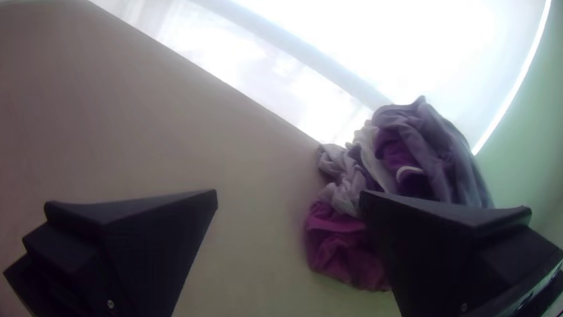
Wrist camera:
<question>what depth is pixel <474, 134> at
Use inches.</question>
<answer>Around 22.9 inches.</answer>
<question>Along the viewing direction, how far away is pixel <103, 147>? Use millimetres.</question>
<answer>Around 202 millimetres.</answer>
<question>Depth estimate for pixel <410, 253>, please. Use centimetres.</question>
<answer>Around 6.3 centimetres.</answer>
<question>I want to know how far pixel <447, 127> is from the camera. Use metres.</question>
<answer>Around 0.270 metres.</answer>
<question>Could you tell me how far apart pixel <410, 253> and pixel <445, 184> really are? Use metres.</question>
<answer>Around 0.213 metres.</answer>
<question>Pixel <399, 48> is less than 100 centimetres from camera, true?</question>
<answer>Yes.</answer>
